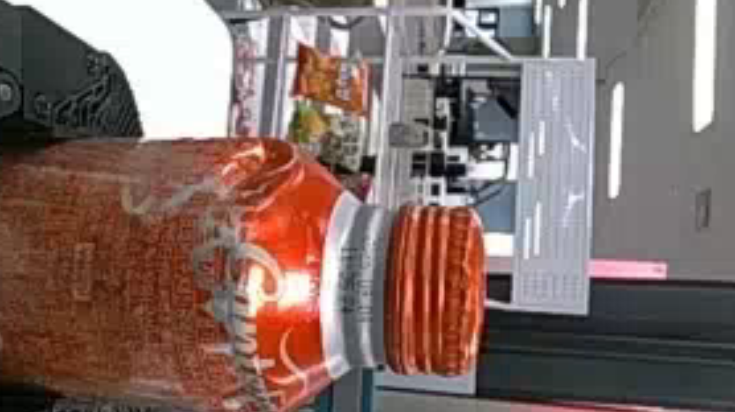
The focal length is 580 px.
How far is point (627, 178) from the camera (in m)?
5.48
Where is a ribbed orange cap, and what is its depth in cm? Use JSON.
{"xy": [434, 265], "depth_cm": 13.1}
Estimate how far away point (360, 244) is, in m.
0.13
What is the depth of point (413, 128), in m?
1.51
